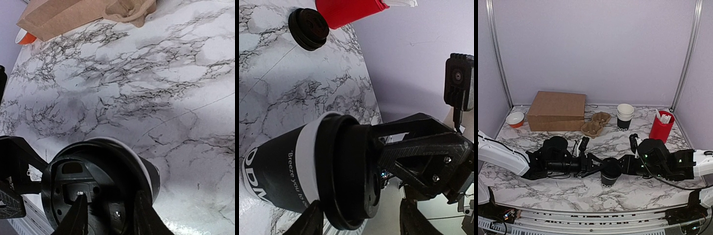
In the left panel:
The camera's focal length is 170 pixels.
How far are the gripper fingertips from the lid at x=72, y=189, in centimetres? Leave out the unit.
3.1

